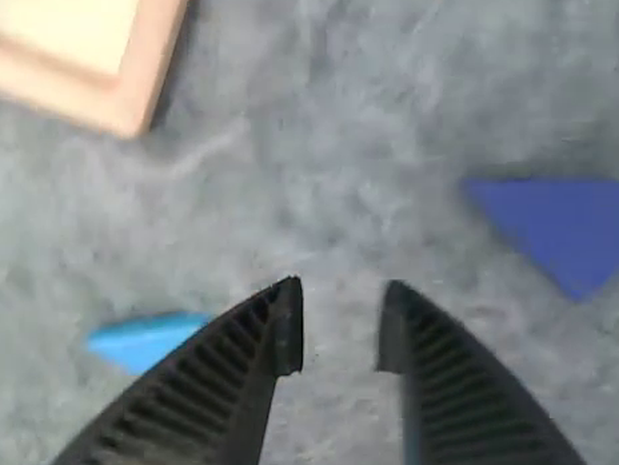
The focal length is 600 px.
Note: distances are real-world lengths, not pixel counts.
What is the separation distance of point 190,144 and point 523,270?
0.335 ft

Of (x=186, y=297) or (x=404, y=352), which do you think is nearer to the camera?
(x=404, y=352)

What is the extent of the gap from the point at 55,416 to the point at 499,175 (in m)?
0.15

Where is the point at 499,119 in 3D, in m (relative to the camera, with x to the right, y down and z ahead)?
(0.052, -0.031, 0.162)

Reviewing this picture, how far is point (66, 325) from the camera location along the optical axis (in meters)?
0.18

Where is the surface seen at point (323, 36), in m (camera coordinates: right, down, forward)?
(0.004, -0.051, 0.157)

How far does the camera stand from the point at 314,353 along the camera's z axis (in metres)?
0.19

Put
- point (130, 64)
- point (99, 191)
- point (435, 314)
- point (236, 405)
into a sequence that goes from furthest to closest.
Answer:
1. point (99, 191)
2. point (130, 64)
3. point (435, 314)
4. point (236, 405)

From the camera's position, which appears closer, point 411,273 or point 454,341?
point 454,341

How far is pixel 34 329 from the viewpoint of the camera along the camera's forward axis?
186mm

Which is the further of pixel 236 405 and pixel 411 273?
pixel 411 273

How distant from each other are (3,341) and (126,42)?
0.10 m

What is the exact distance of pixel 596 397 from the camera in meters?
0.19

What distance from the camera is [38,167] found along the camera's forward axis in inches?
6.69

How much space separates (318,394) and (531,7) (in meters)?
0.13

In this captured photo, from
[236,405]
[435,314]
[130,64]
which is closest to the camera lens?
[236,405]

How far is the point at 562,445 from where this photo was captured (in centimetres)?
8.5

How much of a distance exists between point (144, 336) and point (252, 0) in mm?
96

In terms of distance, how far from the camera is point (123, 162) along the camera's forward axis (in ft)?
0.55

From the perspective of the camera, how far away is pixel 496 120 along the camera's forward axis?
0.533 feet

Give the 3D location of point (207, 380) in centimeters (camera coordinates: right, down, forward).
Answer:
(-1.6, 2.3, 9.8)

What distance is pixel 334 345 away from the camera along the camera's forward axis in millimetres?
185

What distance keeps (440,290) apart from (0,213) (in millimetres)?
128
